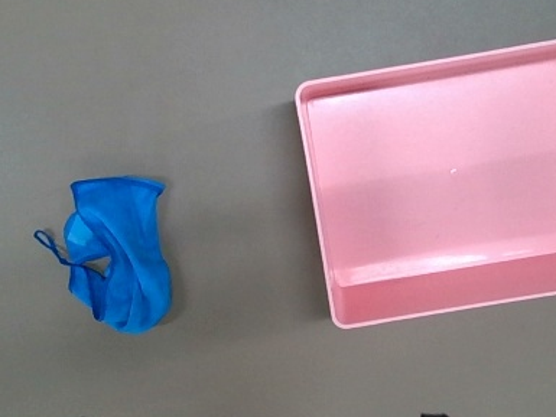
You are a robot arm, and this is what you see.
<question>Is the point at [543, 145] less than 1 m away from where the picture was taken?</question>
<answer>Yes</answer>
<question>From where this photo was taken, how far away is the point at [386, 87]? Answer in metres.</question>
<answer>Roughly 0.596 m from the viewpoint.</answer>
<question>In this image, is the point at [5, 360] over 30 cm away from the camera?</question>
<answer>Yes</answer>
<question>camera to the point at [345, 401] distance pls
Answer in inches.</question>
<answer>The camera is 26.1 in from the point at [345, 401].</answer>
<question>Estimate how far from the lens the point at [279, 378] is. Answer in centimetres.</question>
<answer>66.1 cm.</answer>
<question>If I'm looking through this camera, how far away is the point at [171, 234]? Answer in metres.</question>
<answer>Depth: 0.639 m.</answer>
